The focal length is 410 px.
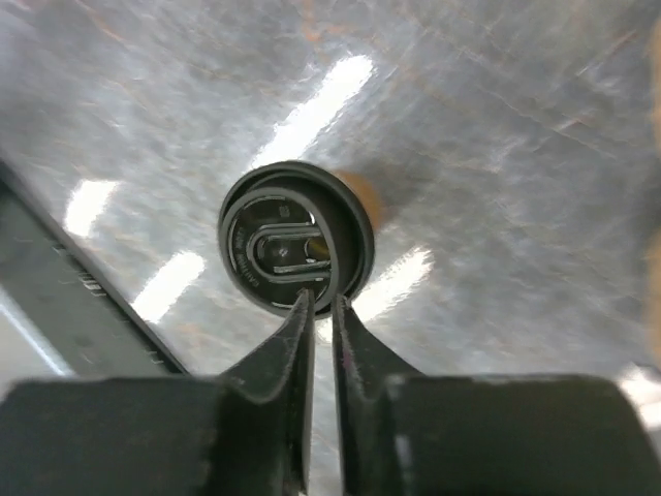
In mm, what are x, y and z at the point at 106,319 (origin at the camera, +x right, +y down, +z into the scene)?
(-229, 73, 414)

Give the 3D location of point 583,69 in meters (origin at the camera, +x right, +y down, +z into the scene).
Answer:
(0.151, -0.106, 0.237)

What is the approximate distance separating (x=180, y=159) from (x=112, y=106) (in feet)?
0.26

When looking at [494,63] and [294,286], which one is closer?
[294,286]

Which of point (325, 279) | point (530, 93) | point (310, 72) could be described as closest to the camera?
point (325, 279)

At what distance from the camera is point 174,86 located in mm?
323

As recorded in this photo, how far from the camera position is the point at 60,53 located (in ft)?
1.15

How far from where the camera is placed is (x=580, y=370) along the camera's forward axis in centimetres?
28.1

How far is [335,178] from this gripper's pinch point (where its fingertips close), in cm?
7.7

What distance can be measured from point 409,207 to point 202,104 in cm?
18.1

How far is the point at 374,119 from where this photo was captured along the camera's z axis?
0.923 ft

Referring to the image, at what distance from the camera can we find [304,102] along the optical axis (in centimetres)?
29.4

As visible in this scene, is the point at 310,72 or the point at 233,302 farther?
the point at 233,302

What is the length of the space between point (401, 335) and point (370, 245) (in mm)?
137

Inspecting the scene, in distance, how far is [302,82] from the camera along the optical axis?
29.1 cm

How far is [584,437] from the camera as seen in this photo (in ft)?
0.10

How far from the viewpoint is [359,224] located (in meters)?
0.20

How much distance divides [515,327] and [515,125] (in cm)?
13.9

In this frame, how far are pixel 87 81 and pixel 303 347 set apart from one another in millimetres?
362

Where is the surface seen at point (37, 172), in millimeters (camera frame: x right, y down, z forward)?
(-287, -76, 394)

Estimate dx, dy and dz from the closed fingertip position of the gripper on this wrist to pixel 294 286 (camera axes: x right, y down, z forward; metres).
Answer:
(-0.016, -0.001, 0.063)

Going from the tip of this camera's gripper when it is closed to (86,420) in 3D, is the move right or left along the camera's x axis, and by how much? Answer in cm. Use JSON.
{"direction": "left", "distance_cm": 1.8}

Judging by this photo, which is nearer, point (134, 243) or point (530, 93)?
point (530, 93)

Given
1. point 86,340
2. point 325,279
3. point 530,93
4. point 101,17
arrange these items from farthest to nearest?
point 86,340, point 101,17, point 530,93, point 325,279

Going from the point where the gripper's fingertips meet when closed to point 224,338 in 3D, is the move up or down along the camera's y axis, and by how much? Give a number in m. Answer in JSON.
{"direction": "down", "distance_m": 0.062}

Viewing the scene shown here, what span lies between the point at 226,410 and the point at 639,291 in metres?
0.30

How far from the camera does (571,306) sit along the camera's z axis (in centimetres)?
27.2
